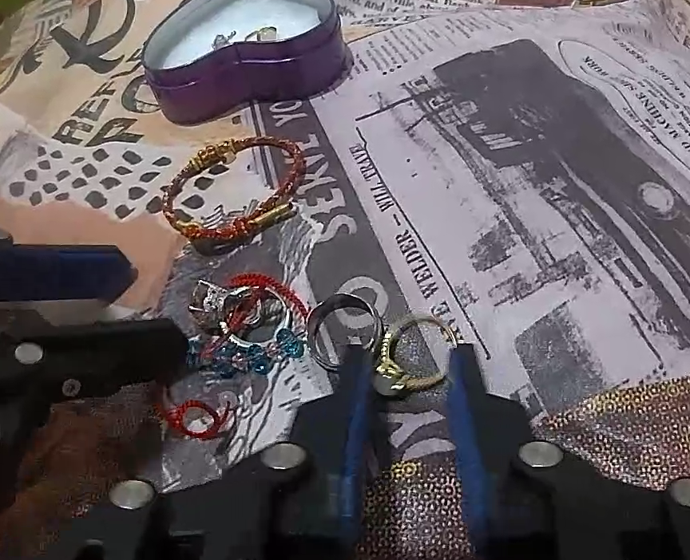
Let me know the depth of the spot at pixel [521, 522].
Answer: Looking through the camera, the spot at pixel [521, 522] is about 2.7 inches away.
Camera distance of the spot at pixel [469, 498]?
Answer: By my estimate, the spot at pixel [469, 498] is 3.0 inches from the camera.
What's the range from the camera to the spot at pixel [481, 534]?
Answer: In this image, the depth of the spot at pixel [481, 534] is roughly 2.7 inches.
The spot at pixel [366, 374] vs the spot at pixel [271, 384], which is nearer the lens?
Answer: For the spot at pixel [366, 374] versus the spot at pixel [271, 384], closer to the camera is the spot at pixel [366, 374].
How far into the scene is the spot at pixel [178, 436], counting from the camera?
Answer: In camera coordinates, the spot at pixel [178, 436] has a depth of 5.0 inches.
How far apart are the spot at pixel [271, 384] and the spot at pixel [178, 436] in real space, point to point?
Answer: The straight-line distance between the spot at pixel [271, 384] and the spot at pixel [178, 436] is 1.2 inches.
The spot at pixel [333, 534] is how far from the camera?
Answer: Relative to the camera, the spot at pixel [333, 534] sits at a depth of 2.7 inches.
